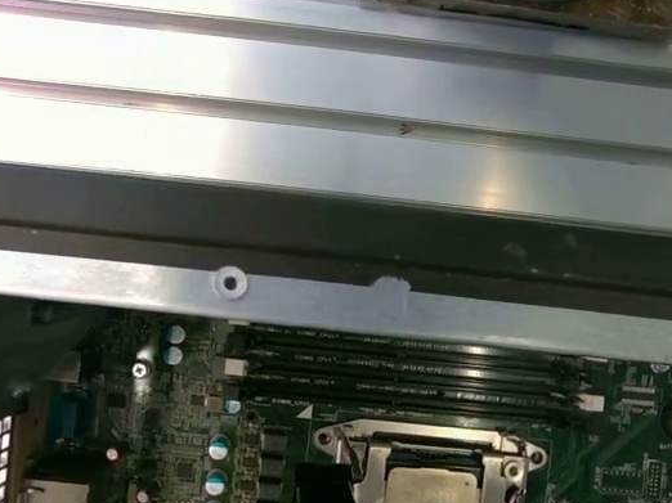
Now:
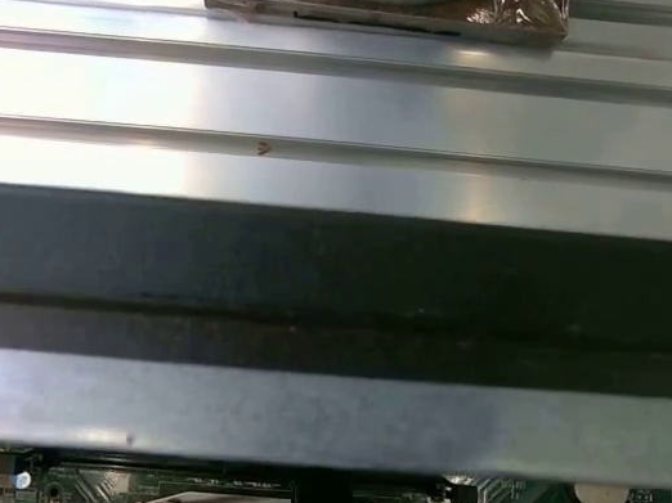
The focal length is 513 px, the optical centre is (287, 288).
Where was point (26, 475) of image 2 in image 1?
[236, 402]
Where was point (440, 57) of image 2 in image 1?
[567, 49]
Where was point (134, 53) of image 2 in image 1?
[295, 39]
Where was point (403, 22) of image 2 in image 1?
[537, 16]
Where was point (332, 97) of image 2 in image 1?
[470, 84]
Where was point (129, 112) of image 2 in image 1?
[292, 94]
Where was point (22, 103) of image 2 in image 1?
[198, 83]
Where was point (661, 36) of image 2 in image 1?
out of view
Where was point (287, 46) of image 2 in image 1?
[431, 36]
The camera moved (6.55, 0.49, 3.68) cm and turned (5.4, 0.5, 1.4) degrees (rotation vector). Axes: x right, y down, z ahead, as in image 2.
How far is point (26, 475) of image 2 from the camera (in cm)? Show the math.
Match in image 1: (236, 402)
Lens distortion: small
With the camera's turn undone = (236, 402) rotated by (-5.4, -0.5, -1.4) degrees = (234, 455)
Disparity in x = 234 − 26 = 208 px
Pixels from centre = 234 − 287 = -53 px
Depth = (focal length × move right − pixels from centre × move ahead) / disparity = (513 × 6.55 − (-53) × 3.68) / 208 = (3360.15 − (-195.04)) / 208 = 3555.19 / 208 = 17.1 cm
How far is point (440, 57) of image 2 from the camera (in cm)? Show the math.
Match in image 1: (567, 49)
Lens distortion: small
With the camera's turn undone = (567, 49) rotated by (-5.4, -0.5, -1.4) degrees = (546, 100)
Disparity in x = 546 − 440 = 106 px
Pixels from centre = 546 − 287 = 259 px
Depth = (focal length × move right − pixels from centre × move ahead) / disparity = (513 × 6.55 − 259 × 3.68) / 106 = (3360.15 − 953.12) / 106 = 2407.03 / 106 = 22.7 cm
